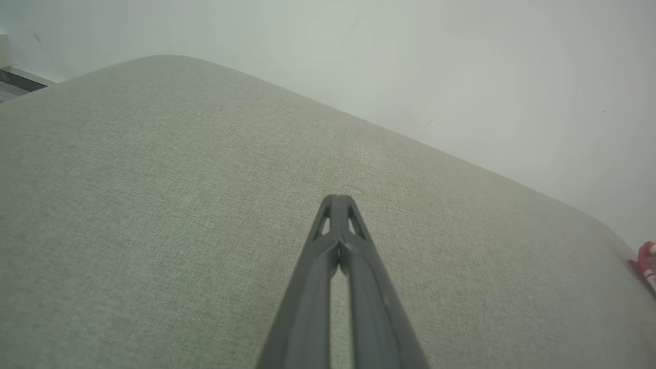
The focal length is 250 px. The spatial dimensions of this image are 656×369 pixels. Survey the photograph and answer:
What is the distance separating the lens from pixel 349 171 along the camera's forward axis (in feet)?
0.934

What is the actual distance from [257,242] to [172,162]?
4.25 inches

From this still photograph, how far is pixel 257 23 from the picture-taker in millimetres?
550

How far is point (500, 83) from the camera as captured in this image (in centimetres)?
57.6

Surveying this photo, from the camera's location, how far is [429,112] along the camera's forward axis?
0.629 metres

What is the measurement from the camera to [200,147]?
241 millimetres

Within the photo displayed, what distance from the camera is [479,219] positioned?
0.305 m

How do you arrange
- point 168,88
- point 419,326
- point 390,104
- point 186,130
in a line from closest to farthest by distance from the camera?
point 419,326 → point 186,130 → point 168,88 → point 390,104

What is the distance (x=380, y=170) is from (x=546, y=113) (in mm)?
578

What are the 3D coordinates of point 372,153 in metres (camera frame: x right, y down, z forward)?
(0.059, -0.030, 0.336)

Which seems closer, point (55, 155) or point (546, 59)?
point (55, 155)

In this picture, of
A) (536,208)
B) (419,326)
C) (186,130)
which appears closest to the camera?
(419,326)

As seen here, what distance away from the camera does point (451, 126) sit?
644 mm

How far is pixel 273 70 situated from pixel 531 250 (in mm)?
598

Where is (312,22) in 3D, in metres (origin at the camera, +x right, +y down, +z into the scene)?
(-0.035, -0.333, 0.541)

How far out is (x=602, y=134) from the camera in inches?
24.44

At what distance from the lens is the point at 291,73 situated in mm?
604

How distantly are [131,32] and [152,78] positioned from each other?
0.413 metres

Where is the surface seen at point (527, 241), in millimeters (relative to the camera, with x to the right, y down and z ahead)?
(247, 82, 305)

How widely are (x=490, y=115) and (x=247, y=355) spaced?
2.308 ft

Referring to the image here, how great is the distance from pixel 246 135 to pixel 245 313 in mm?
184

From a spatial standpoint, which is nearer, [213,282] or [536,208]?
[213,282]

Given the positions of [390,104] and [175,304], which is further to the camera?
[390,104]
